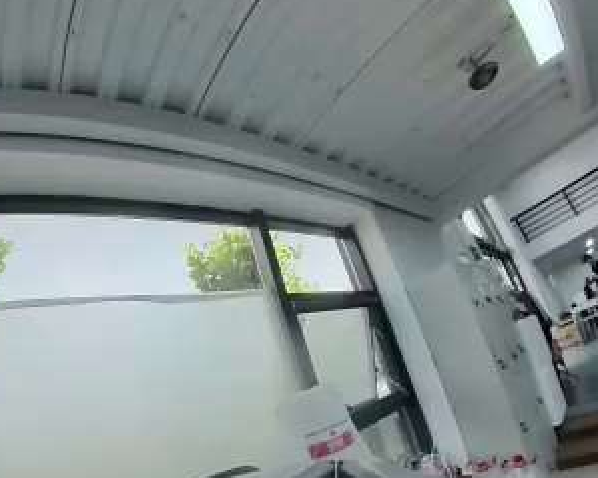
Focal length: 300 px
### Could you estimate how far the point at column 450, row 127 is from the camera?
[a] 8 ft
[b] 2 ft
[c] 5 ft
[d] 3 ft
[a] 8 ft

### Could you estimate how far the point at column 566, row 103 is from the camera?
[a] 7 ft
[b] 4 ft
[a] 7 ft

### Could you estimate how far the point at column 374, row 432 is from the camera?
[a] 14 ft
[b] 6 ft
[b] 6 ft

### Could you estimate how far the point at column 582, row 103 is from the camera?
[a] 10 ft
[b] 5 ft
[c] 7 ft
[c] 7 ft

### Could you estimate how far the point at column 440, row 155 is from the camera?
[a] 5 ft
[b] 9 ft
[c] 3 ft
[b] 9 ft

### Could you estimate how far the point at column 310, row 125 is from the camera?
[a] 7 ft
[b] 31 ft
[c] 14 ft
[a] 7 ft

